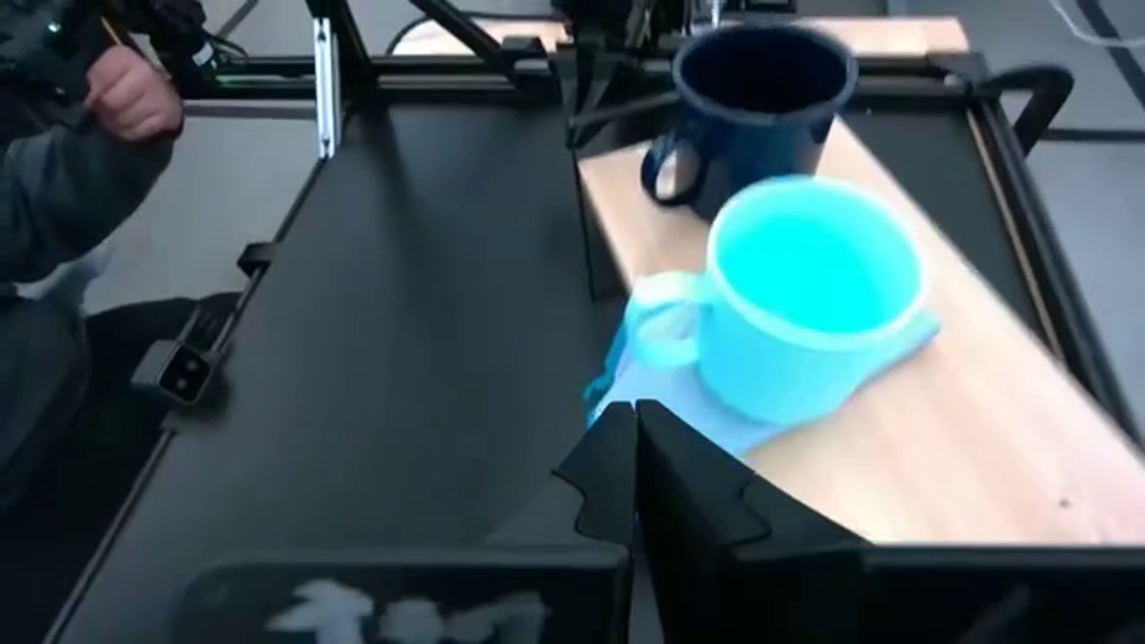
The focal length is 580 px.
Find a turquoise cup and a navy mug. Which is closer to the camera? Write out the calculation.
Turquoise cup: pixel (805, 297), depth: about 28.7 cm
Navy mug: pixel (764, 79), depth: about 36.7 cm
Compare the depths: 28.7 < 36.7
Closer: turquoise cup
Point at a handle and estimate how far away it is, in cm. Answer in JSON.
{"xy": [666, 292], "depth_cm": 24.2}
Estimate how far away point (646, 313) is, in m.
0.245
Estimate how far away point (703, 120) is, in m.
0.314
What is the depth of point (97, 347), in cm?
84.6
